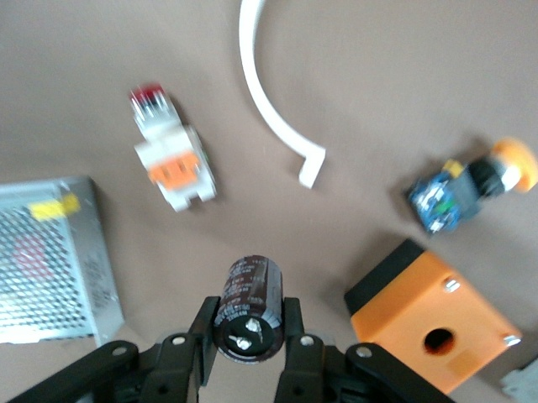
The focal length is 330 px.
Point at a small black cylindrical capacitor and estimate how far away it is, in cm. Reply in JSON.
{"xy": [249, 333], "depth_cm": 13.7}
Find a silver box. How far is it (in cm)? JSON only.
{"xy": [59, 294], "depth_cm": 23.5}
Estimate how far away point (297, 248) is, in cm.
26.3
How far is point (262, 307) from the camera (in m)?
0.14
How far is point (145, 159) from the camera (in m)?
0.22
